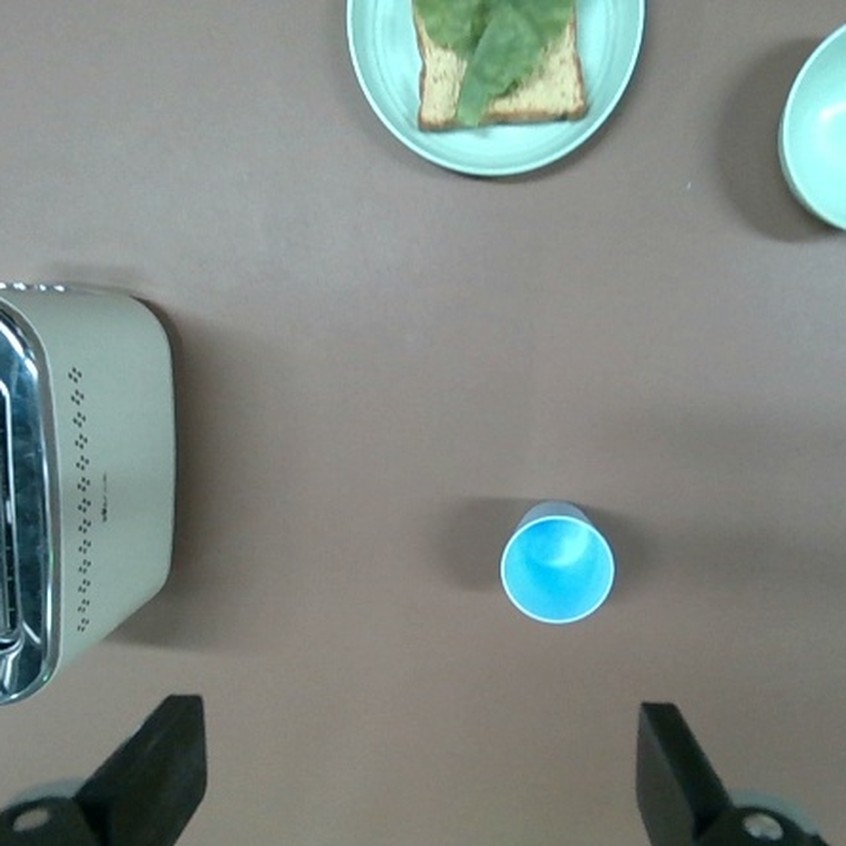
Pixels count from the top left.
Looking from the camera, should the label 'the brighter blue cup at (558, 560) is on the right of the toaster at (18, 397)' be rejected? No.
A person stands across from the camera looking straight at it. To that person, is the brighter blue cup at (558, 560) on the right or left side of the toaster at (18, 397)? Left.
